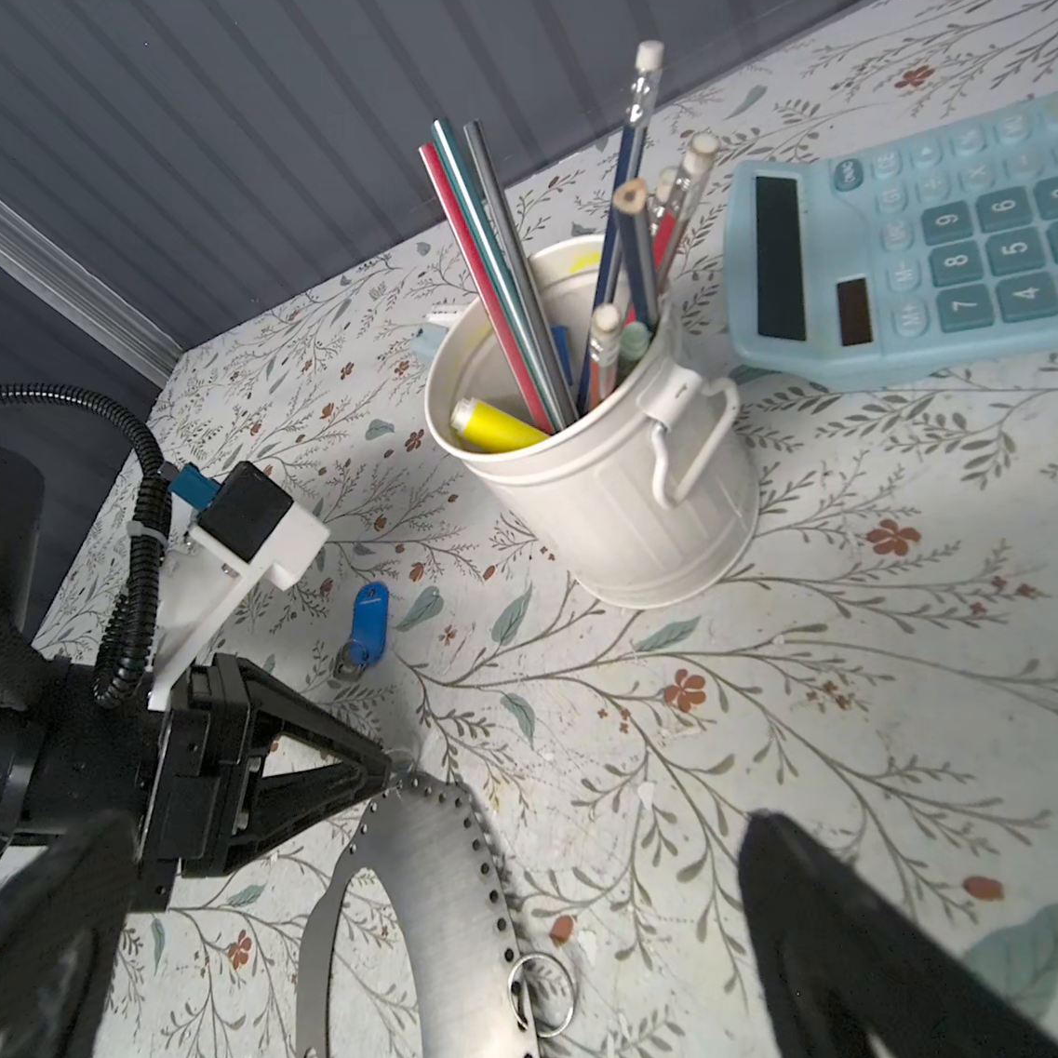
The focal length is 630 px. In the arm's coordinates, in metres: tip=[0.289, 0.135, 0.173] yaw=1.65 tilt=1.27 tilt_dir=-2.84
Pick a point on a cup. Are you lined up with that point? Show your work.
Cup: pixel (622, 507)
Where the gripper would land if it went straight down: (736, 966)
Offset right in the image ≈ 0.019 m (measured parallel to the ground, though from here the point appears left of the landing spot)
Offset up in the image ≈ 0.114 m
Image right, in the arm's axes = (cos(yaw), sin(yaw)) = (cos(1.65), sin(1.65)) = (-0.079, 0.997)
Image up, in the arm's axes = (-sin(yaw), cos(yaw)) = (-0.997, -0.079)
Move = offset right × image right + offset up × image up = 0.019 × (-0.079, 0.997) + 0.114 × (-0.997, -0.079) = (-0.115, 0.010) m
New position = tip + move = (0.289, 0.135) + (-0.115, 0.010) = (0.174, 0.145) m
Distance to move = √((-0.115)² + 0.010²) = 0.115 m
Lined up (within 0.02 m)? 0.115 ≥ 0.02, so no
